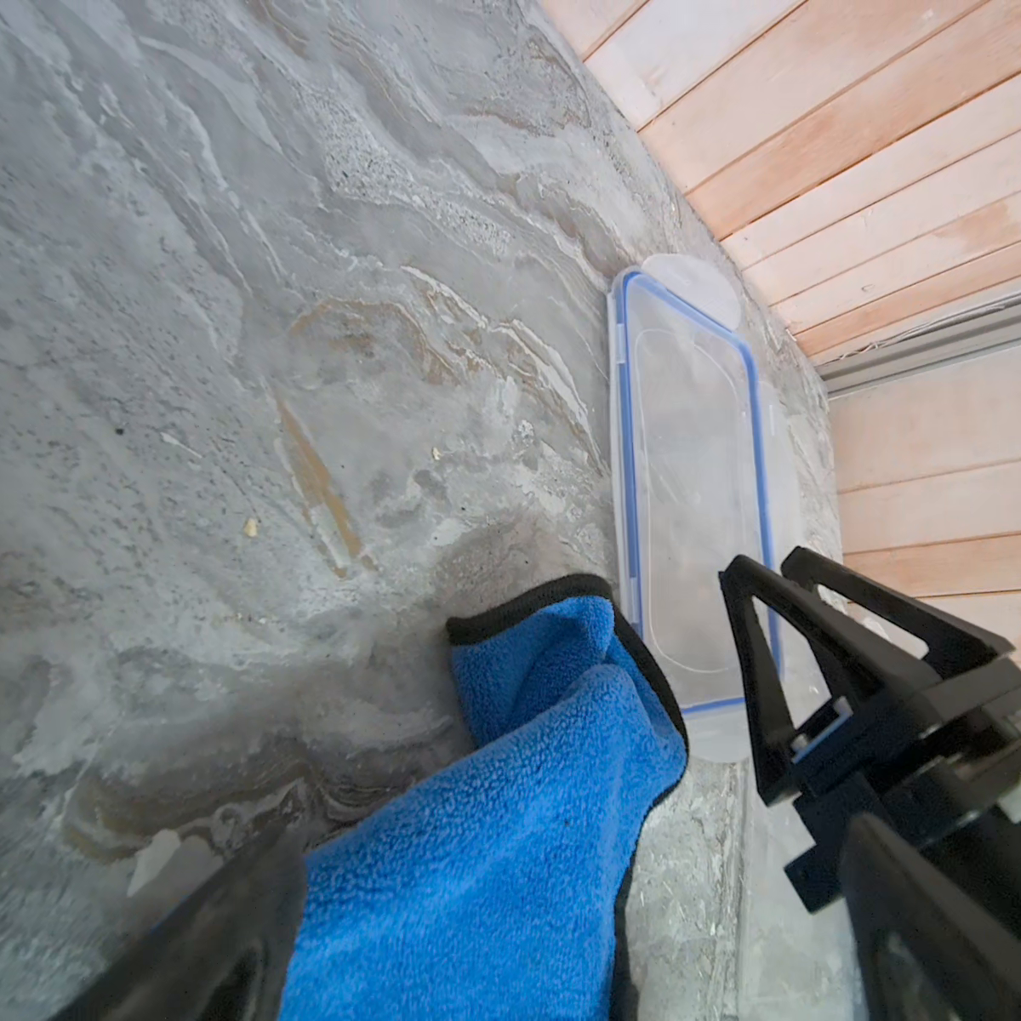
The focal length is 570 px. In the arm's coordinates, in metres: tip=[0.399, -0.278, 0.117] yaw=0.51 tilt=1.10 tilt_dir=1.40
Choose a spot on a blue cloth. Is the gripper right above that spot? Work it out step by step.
Blue cloth: pixel (496, 841)
Going straight down, the gripper lands at: (372, 809)
Offset right in the picture ~ 0.029 m
Offset up in the picture ~ -0.008 m
Picture right, in the arm's axes = (cos(yaw), sin(yaw)) = (cos(0.51), sin(0.51)) = (0.873, 0.488)
Picture up, in the arm's axes = (-sin(yaw), cos(yaw)) = (-0.488, 0.873)
Move = offset right * picture right + offset up * picture up = 0.029 * (0.873, 0.488) + (-0.008) * (-0.488, 0.873) = (0.029, 0.007) m
New position = tip + move = (0.399, -0.278) + (0.029, 0.007) = (0.428, -0.271) m
Length of the move = sqrt(0.029**2 + 0.007**2) = 0.030 m
Lined up (within 0.02 m)? 0.030 >= 0.02, so no
